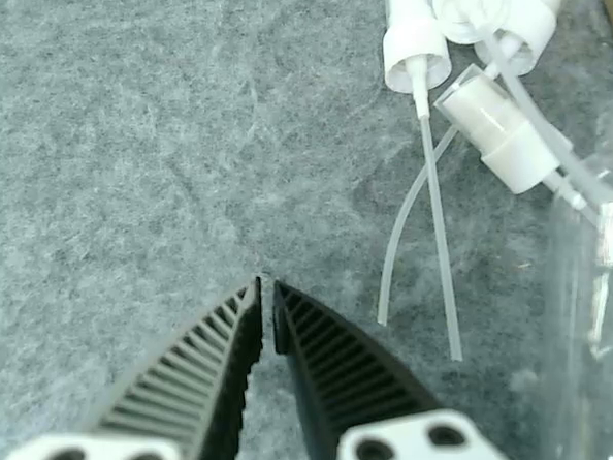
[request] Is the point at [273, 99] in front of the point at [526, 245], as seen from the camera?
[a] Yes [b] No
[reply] b
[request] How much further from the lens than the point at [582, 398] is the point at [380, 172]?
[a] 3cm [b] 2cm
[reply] a
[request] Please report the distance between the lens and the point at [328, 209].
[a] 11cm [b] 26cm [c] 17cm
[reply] c
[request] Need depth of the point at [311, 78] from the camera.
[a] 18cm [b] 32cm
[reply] a
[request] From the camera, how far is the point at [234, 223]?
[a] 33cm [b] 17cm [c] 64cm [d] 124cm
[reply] b
